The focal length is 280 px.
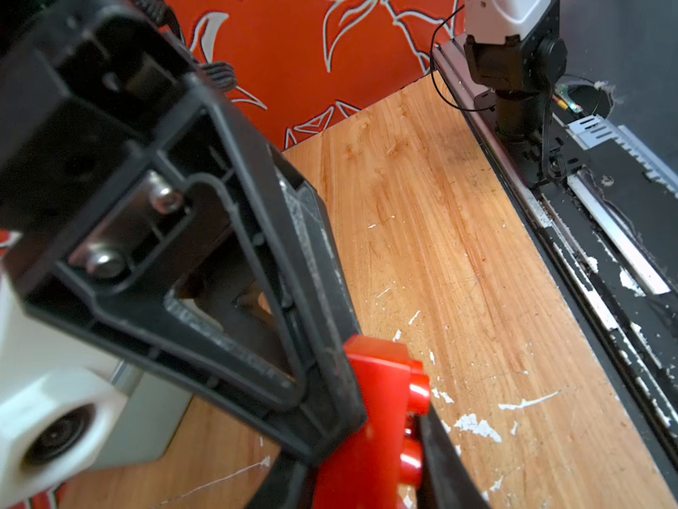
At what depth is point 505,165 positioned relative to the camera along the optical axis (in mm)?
355

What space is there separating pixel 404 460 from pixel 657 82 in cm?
50.2

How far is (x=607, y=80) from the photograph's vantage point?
34.0 cm

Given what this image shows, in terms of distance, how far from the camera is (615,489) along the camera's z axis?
0.190m

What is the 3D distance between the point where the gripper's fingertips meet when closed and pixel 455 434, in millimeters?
210

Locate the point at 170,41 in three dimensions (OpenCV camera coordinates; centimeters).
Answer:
(-3.8, -4.5, 6.7)

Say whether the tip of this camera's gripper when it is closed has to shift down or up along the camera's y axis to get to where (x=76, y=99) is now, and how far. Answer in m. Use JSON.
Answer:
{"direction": "up", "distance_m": 0.076}

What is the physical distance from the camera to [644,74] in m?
0.319

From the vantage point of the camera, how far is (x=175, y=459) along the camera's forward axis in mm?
391

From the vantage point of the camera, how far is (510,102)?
32.6cm

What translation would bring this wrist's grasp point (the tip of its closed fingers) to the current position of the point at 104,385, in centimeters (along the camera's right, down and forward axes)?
(-8.4, -0.8, 0.4)

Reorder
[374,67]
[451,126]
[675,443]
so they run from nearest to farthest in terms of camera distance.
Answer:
[675,443]
[451,126]
[374,67]

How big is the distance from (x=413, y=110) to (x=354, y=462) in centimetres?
53.4

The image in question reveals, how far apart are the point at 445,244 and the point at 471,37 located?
0.215 meters

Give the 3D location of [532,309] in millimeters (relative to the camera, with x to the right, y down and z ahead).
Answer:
(190, 50, 265)

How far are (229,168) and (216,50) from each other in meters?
0.641

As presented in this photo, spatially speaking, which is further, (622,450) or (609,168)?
(609,168)

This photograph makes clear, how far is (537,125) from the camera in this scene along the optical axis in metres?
0.336

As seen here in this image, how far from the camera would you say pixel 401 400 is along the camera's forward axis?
69mm

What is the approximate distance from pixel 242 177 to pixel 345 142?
1.719 feet

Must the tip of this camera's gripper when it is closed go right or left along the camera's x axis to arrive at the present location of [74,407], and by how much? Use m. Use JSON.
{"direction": "left", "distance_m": 0.087}

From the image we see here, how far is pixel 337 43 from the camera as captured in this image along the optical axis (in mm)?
553

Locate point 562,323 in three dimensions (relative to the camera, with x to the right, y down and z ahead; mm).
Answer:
(207, 60, 248)

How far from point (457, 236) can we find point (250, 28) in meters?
0.521

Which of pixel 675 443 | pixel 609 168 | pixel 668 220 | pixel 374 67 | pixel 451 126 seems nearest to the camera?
pixel 675 443

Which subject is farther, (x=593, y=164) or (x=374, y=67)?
(x=374, y=67)
